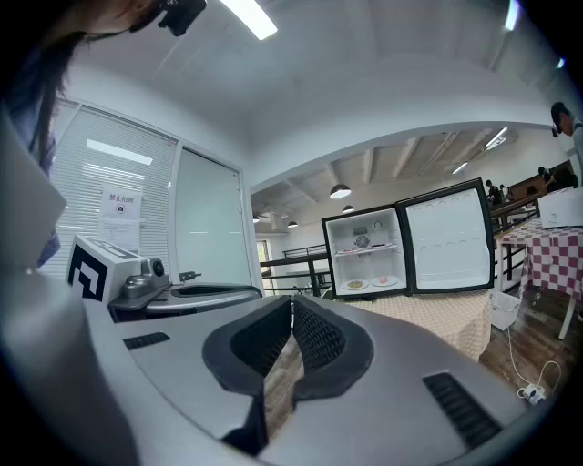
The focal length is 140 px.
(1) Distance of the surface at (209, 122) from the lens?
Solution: 4.9 feet.
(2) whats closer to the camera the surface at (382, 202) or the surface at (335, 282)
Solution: The surface at (335, 282).
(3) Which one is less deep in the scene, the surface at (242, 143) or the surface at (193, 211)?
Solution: The surface at (193, 211).
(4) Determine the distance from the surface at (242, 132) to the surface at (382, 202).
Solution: 16.3 feet.
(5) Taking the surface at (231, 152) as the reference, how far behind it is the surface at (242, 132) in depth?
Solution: 1.0 feet.
